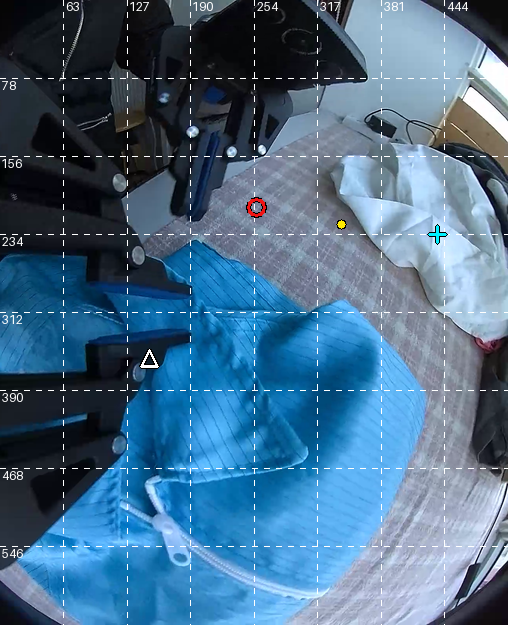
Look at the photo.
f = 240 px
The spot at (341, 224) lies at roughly 23.1 centimetres from the camera.
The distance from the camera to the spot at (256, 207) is 22.2 centimetres.
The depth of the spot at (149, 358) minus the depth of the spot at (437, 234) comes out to -9.4 centimetres.
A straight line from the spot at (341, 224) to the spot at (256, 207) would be 9.2 centimetres long.
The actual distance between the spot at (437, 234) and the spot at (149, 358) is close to 26.7 centimetres.
